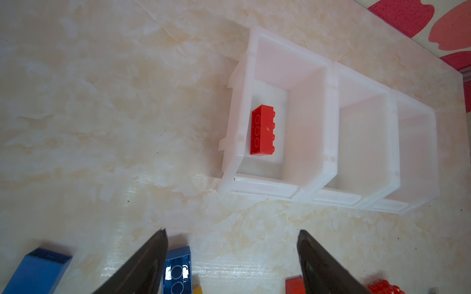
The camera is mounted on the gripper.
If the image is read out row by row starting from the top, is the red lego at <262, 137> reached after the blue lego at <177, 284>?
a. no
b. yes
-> a.
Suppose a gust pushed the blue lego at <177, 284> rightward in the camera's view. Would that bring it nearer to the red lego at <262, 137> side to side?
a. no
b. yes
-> b.
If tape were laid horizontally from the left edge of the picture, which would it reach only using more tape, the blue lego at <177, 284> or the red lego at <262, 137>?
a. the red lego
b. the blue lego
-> a.
